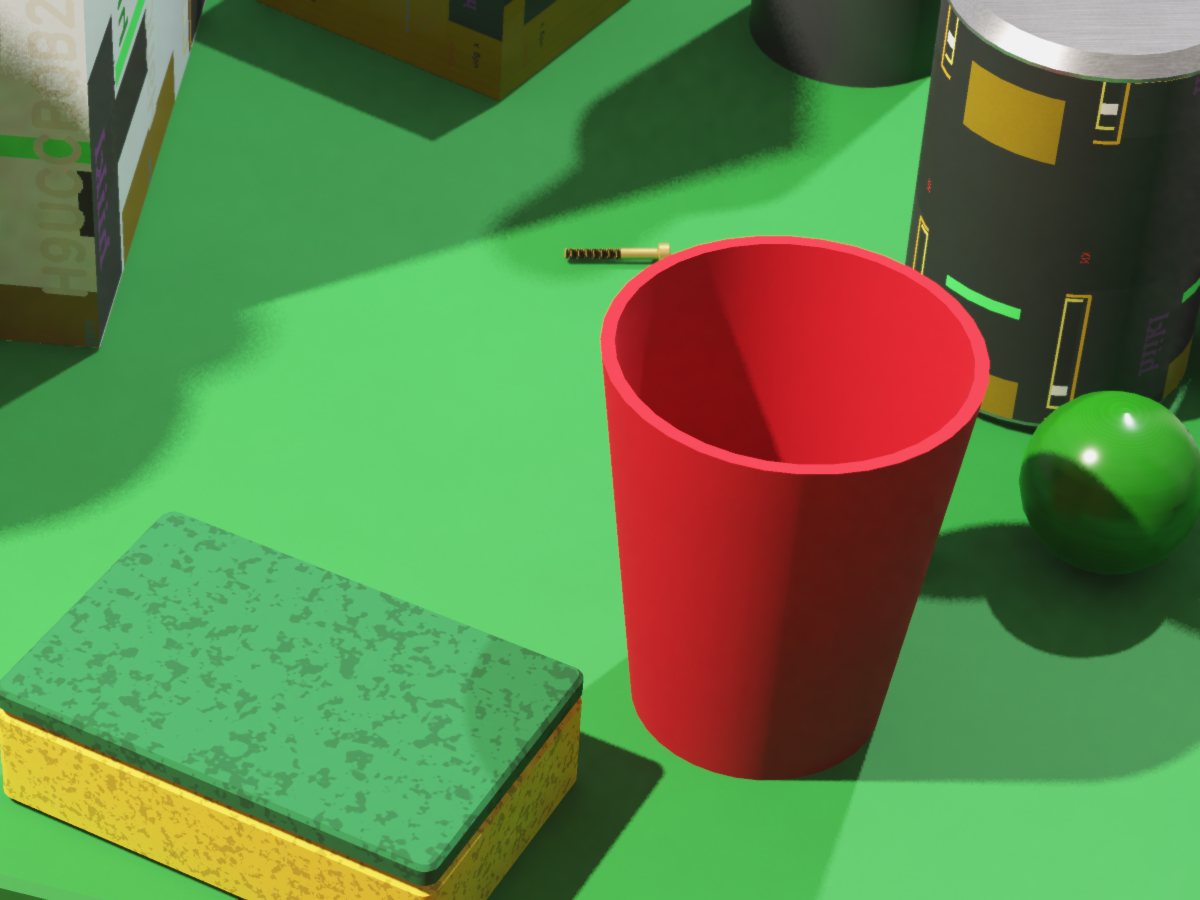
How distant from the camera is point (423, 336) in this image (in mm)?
863

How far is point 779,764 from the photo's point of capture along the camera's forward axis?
0.743 metres

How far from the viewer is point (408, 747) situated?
0.702m

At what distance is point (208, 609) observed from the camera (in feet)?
2.400

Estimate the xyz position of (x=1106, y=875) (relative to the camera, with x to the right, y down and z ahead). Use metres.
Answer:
(0.108, 0.091, 0.730)

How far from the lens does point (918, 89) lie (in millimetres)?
964

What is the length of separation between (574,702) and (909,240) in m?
0.187

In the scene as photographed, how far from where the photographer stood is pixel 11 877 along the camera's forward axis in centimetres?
71.3

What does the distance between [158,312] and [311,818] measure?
0.711 feet

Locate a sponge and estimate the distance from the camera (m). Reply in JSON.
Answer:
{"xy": [287, 727], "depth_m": 0.705}

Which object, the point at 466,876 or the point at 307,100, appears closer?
the point at 466,876

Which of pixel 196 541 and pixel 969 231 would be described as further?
pixel 969 231

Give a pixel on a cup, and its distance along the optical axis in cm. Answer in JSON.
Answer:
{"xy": [768, 548], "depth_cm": 69.3}

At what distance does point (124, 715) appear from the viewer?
2.314ft

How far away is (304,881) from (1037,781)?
6.54 inches

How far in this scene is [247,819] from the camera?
2.278 ft

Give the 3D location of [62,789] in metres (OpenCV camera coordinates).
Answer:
(-0.113, 0.071, 0.717)

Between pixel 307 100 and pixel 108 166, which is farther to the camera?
pixel 307 100

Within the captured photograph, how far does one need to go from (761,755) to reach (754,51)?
295mm
